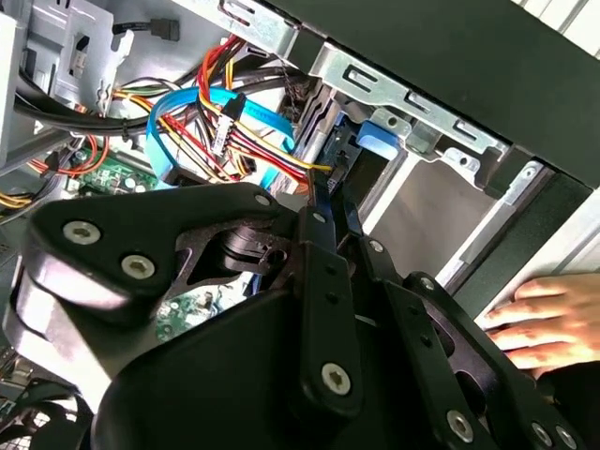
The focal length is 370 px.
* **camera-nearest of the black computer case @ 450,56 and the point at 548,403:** The point at 548,403.
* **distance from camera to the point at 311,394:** 61 mm.
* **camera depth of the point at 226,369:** 67 mm.
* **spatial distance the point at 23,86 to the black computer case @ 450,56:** 192 mm.
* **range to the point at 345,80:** 130 mm.
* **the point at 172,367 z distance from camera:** 63 mm.
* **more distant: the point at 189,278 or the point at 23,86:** The point at 23,86.
